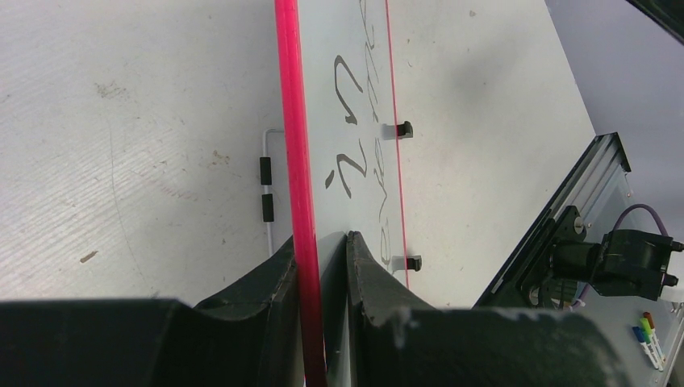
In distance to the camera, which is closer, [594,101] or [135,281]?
[135,281]

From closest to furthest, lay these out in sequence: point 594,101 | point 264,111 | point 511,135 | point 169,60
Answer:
1. point 169,60
2. point 264,111
3. point 511,135
4. point 594,101

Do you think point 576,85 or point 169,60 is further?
point 576,85

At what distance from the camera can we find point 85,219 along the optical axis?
26.2 centimetres

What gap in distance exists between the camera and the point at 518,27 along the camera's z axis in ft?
1.744

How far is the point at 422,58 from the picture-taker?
0.433m

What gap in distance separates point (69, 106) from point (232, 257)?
17.2 cm

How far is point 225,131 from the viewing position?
12.36 inches

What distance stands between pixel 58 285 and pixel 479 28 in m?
0.555

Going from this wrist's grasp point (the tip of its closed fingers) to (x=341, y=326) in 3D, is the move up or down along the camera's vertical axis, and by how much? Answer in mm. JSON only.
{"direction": "down", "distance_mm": 28}

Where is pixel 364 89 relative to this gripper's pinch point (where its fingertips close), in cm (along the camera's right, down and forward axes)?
(2.0, -8.3, 6.2)

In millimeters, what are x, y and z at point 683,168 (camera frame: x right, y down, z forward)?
(628, -53, 631)

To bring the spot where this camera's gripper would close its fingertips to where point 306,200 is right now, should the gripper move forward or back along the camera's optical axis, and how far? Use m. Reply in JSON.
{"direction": "back", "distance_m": 0.045}

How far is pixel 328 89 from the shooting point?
0.134m

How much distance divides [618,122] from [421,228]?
515 millimetres

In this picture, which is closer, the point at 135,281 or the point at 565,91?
the point at 135,281

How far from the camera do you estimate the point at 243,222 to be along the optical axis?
322 mm

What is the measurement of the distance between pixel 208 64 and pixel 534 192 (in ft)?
1.639

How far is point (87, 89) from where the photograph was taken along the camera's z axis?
263 mm

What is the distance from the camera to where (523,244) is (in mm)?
534

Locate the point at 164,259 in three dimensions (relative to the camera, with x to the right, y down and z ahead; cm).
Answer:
(-14.6, 5.1, 28.9)

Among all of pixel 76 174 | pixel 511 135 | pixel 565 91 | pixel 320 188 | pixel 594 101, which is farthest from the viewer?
pixel 594 101

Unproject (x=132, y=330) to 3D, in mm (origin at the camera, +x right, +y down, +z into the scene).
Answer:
(-19, 12, 32)

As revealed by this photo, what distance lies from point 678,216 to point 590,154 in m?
0.253

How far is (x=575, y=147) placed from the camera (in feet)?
2.005

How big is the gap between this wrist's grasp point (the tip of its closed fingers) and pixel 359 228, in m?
0.024

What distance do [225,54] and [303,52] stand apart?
24.0 centimetres
